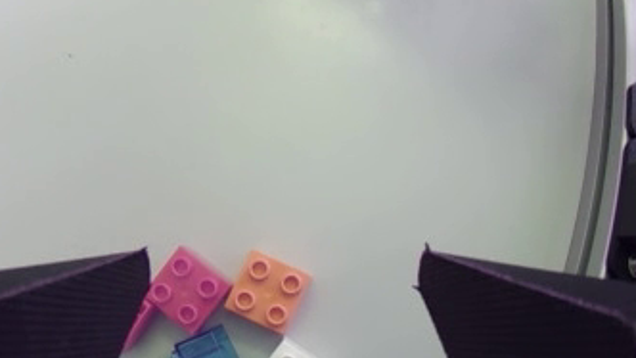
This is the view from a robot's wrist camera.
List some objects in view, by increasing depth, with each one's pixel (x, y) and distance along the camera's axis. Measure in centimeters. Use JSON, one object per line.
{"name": "pink toy brick", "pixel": [186, 290], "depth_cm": 19.3}
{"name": "orange toy brick", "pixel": [267, 291], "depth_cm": 19.3}

